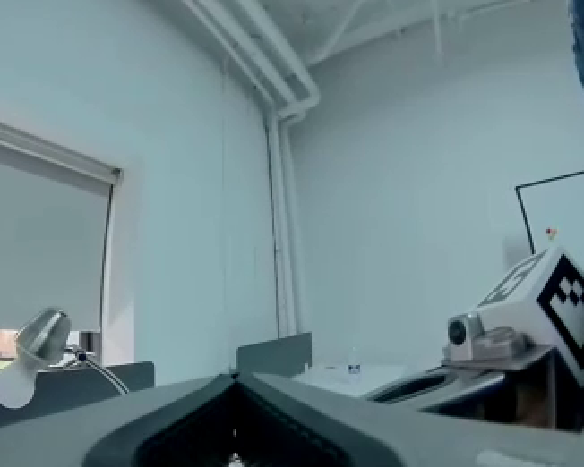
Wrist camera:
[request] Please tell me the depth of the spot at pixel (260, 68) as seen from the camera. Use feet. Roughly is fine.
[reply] 6 ft
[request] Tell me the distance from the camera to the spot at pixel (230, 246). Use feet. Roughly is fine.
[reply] 5 ft
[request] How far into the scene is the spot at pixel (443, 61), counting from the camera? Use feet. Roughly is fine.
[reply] 7 ft
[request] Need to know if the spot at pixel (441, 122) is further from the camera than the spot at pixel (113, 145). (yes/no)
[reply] yes
